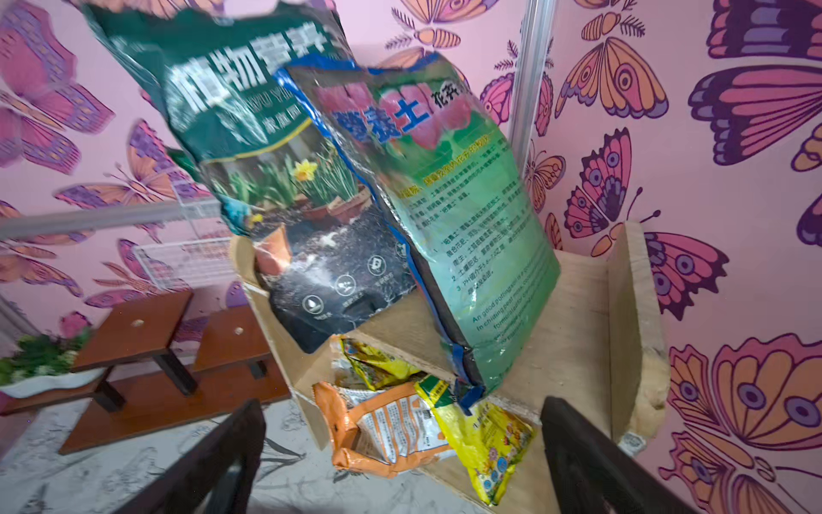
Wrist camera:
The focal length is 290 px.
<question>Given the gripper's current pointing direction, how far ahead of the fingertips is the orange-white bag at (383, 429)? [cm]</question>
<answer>15.2</answer>
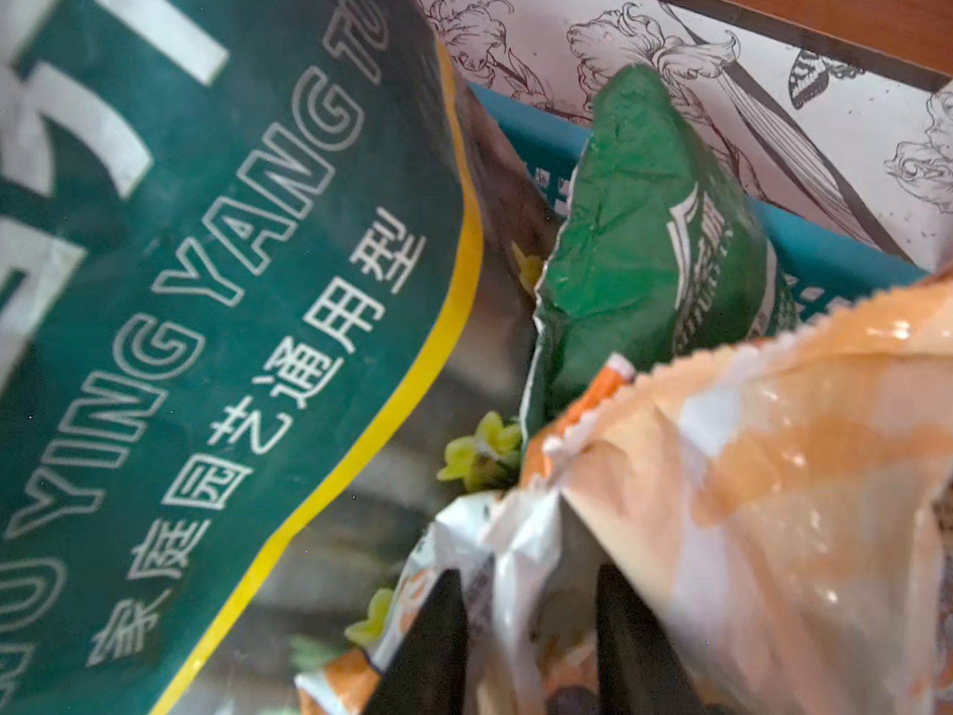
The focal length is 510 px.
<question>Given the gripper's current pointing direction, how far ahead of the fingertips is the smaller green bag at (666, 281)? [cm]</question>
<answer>5.3</answer>
